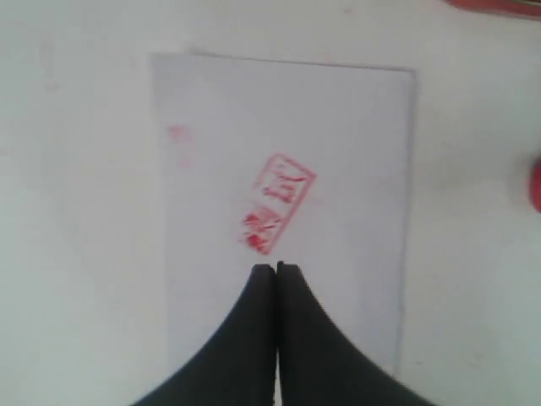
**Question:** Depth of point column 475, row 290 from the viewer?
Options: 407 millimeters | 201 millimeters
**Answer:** 201 millimeters

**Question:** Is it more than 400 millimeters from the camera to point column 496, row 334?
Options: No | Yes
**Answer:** No

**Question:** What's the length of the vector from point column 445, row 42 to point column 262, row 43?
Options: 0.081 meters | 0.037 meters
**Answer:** 0.081 meters

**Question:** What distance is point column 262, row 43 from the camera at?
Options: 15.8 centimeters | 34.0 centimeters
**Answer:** 15.8 centimeters

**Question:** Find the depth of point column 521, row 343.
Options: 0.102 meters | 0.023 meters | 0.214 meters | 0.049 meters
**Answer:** 0.214 meters

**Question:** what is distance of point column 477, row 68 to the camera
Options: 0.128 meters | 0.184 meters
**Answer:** 0.184 meters

